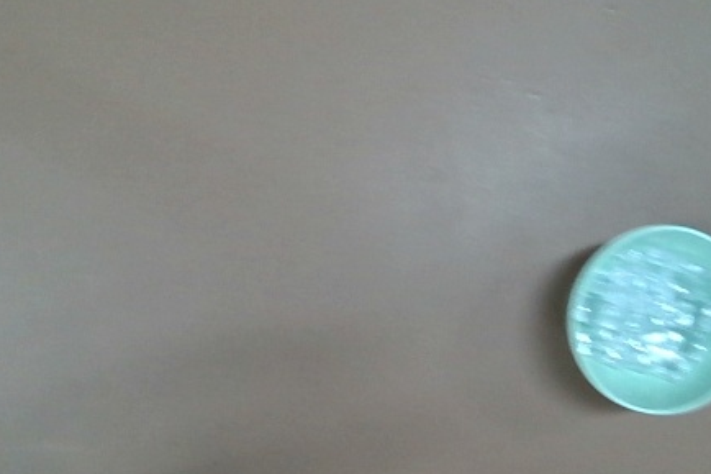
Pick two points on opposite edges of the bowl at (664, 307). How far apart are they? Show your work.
Real size ≈ 13.9 cm
Edges: (663, 225), (663, 414)
Apparent size = 414 − 225 = 189 px
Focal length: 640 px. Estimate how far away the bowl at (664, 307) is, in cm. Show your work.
Distance from the camera = focal length × real size ÷ apparent size = 640 × 13.9 ÷ 189 = 47.1 cm
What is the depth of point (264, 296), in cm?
49.1
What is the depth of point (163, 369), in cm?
49.3
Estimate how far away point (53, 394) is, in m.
0.492
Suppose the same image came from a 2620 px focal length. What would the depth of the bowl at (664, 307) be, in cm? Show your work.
Distance from the camera = focal length × real size ÷ apparent size = 2620 × 13.9 ÷ 189 = 192.7 cm
